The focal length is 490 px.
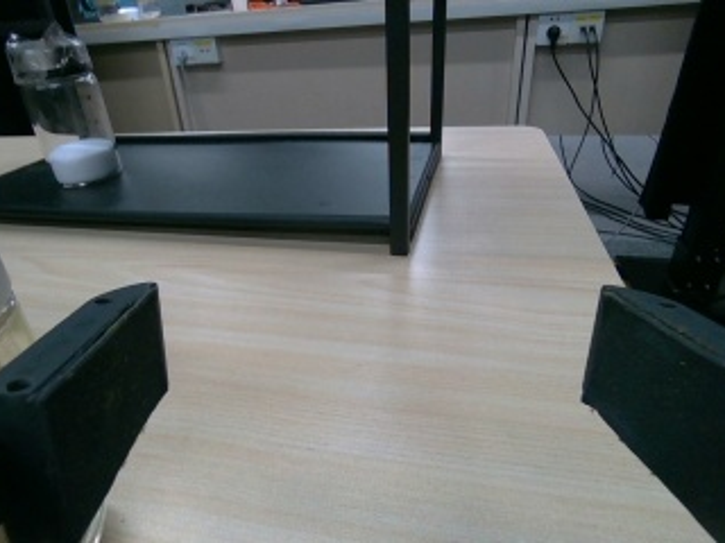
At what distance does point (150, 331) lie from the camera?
0.087 meters

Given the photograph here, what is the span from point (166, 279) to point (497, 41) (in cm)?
153.1

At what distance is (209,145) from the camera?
1.616 feet

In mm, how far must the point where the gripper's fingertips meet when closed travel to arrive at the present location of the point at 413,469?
74

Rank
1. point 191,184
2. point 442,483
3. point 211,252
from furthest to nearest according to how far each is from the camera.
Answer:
point 191,184
point 211,252
point 442,483

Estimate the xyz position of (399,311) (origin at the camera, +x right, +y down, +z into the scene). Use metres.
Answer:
(0.017, 0.019, 0.238)

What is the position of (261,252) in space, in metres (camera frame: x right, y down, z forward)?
(-0.063, -0.012, 0.301)

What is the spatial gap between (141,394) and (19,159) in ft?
1.962

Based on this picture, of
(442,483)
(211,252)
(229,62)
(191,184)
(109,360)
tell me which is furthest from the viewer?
(229,62)

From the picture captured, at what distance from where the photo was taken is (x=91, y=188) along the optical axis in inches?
15.67

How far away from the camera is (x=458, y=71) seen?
1.591m

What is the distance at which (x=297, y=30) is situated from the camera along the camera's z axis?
1.604 meters

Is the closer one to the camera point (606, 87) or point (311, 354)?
point (311, 354)

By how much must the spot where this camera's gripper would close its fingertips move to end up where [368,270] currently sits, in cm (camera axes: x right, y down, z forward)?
(0.2, -0.7, 16.1)

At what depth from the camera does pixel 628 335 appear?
8.9 centimetres

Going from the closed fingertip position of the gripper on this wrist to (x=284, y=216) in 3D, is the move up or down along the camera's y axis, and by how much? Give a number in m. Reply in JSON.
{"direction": "up", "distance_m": 0.041}

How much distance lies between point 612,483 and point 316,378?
0.106 metres

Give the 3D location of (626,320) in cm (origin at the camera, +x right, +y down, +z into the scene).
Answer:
(4.6, 0.9, 8.9)

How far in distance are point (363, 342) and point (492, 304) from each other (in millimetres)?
67

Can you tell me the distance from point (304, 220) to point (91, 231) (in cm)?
16.6

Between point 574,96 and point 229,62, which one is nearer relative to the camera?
point 574,96

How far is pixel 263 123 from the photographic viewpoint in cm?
178.5

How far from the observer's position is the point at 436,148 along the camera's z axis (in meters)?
0.426

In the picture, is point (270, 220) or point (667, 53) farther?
point (667, 53)

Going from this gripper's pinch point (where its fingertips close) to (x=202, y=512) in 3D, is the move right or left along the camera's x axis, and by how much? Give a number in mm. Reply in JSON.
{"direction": "left", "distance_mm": 49}

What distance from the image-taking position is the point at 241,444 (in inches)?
6.65
